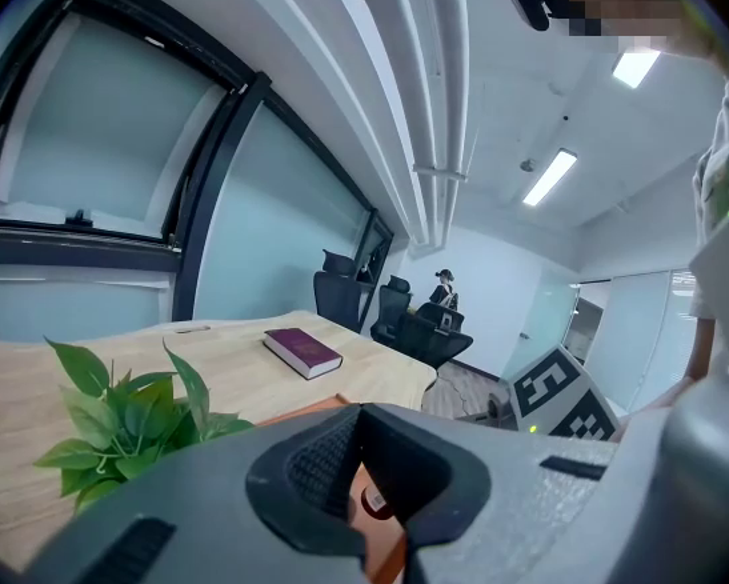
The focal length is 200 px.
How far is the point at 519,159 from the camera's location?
2.10 metres

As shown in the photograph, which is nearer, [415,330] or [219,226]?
[219,226]

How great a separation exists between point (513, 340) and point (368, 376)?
380.4 centimetres

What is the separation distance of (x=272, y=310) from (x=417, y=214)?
6.745ft

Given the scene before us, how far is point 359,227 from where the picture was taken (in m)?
2.18

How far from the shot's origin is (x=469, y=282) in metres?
3.53

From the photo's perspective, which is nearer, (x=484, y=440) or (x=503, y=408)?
(x=484, y=440)

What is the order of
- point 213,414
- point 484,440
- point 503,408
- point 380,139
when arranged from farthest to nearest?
point 380,139 > point 213,414 > point 503,408 > point 484,440

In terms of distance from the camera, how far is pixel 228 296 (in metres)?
1.01

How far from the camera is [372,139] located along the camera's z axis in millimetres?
1185

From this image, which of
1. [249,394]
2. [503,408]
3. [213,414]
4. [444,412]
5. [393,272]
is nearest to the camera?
[503,408]

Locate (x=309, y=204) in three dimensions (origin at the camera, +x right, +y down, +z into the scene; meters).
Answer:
(-0.389, -0.635, 1.374)

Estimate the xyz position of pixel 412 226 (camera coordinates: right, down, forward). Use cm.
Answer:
(70.6, -97.7, 288.7)

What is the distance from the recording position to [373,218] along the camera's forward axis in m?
2.22

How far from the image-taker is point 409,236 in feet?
9.77

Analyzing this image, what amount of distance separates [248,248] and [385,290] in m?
1.69

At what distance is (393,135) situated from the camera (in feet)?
3.89

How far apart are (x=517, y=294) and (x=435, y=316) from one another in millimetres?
3094

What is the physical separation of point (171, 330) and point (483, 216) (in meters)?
4.43

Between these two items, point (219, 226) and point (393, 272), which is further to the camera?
point (393, 272)

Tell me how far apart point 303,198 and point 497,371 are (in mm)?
4121

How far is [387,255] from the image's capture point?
309.4 cm

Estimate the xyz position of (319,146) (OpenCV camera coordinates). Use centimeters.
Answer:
(-28.6, -95.9, 115.3)
